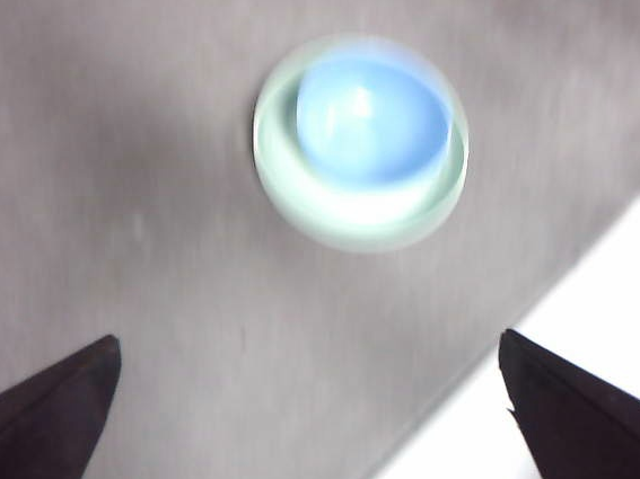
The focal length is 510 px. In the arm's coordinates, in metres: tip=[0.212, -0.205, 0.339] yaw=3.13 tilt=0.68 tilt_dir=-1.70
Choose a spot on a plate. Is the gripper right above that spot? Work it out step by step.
Plate: at (315, 194)
Going straight down, the gripper lands at: (278, 379)
Offset right in the picture ≈ 0.029 m
Offset up in the picture ≈ 0.160 m
Picture right, in the arm's axes = (cos(yaw), sin(yaw)) = (cos(3.13), sin(3.13)) = (-1.000, 0.012)
Picture up, in the arm's axes = (-sin(yaw), cos(yaw)) = (-0.012, -1.000)
Move = offset right × picture right + offset up × picture up = 0.029 × (-1.000, 0.012) + 0.160 × (-0.012, -1.000) = (-0.031, -0.160) m
Goal = tip + move = (0.212, -0.205) + (-0.031, -0.160) = (0.181, -0.365) m
Distance to move = √((-0.031)² + (-0.160)²) = 0.163 m
Lined up (within 0.02 m)? 0.163 ≥ 0.02, so no
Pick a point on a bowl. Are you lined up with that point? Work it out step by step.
Bowl: at (371, 116)
Going straight down, the gripper lands at: (278, 379)
Offset right in the picture ≈ 0.083 m
Offset up in the picture ≈ 0.241 m
Picture right, in the arm's axes = (cos(yaw), sin(yaw)) = (cos(3.13), sin(3.13)) = (-1.000, 0.012)
Picture up, in the arm's axes = (-sin(yaw), cos(yaw)) = (-0.012, -1.000)
Move = offset right × picture right + offset up × picture up = 0.083 × (-1.000, 0.012) + 0.241 × (-0.012, -1.000) = (-0.086, -0.240) m
Goal = tip + move = (0.212, -0.205) + (-0.086, -0.240) = (0.126, -0.445) m
Distance to move = √((-0.086)² + (-0.240)²) = 0.255 m
Lined up (within 0.02 m)? 0.255 ≥ 0.02, so no
